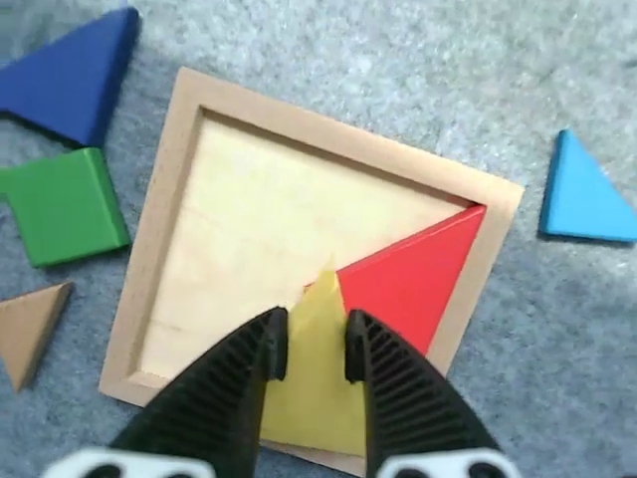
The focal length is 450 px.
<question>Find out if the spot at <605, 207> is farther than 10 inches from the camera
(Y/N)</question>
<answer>N</answer>
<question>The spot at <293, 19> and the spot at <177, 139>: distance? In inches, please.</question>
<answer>2.2 inches</answer>
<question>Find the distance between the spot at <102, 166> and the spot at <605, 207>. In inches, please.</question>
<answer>6.8 inches</answer>
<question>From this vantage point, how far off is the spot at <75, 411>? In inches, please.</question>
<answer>7.2 inches</answer>
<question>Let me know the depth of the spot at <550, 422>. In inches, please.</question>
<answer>6.8 inches</answer>
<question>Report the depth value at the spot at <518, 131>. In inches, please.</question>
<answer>6.1 inches</answer>
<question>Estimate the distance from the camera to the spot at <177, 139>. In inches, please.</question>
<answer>6.0 inches</answer>
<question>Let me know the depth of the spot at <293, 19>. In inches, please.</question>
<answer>6.0 inches</answer>
